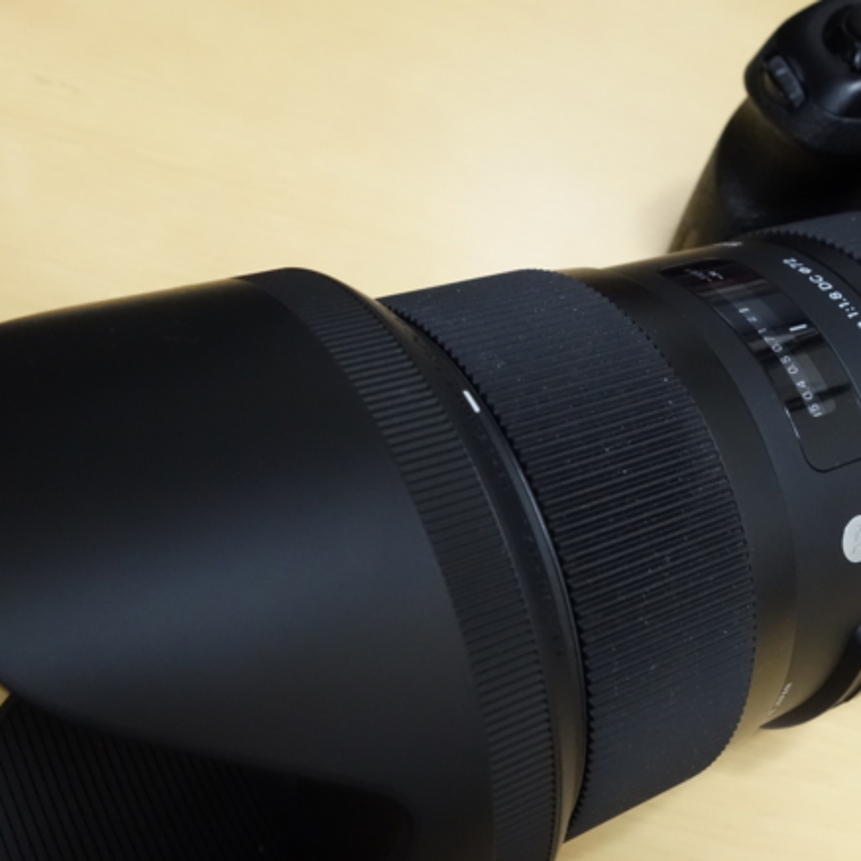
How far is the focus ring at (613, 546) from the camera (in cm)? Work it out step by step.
Edge pixels: (519, 273), (690, 779)
Physical span ≈ 7.6 cm
Span in the image = √((690 − 519)² + (779 − 273)²) = 534 px
Focal length ≈ 1220 px
Depth = focal length × physical span / span in the image = 1220 × 7.6 / 534 = 17.4 cm
